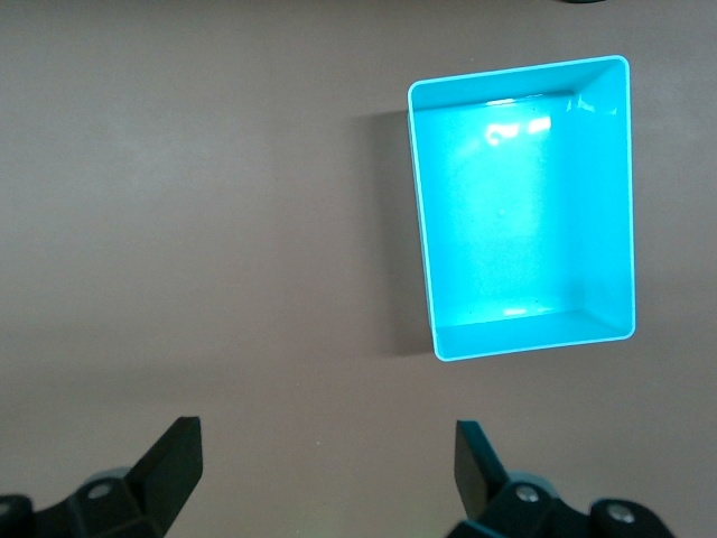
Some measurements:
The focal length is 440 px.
Operator: Assess if point (650,432) is at a larger distance from the camera than point (36,21).
Robot: Yes
Operator: Estimate the distance between the camera and point (453,235).
Robot: ~59.4cm
Operator: what is distance of point (30,126) to the camera
Robot: ~57.0cm
Operator: Give the depth of point (38,262) relative to the camera.
Robot: ~60.0cm
Operator: Work out how far point (381,170) is from point (453,235).
Robot: ~13.2cm
Operator: Where along the depth axis is point (381,170), counting from the camera?
Robot: ~57.9cm
Operator: depth of point (539,258)
Robot: ~59.9cm
Operator: Estimate the distance that separates point (650,432) and point (30,126).
Robot: ~97.4cm
